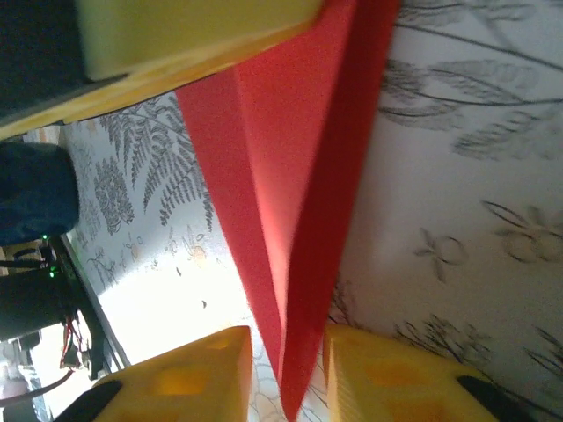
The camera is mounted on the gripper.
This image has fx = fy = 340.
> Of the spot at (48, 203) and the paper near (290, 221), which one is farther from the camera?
The spot at (48, 203).
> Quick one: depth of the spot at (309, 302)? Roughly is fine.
Approximately 10 centimetres.
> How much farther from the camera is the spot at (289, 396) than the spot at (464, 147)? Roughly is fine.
Approximately 4 centimetres.
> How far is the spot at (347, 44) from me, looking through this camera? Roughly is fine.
Approximately 7 centimetres.
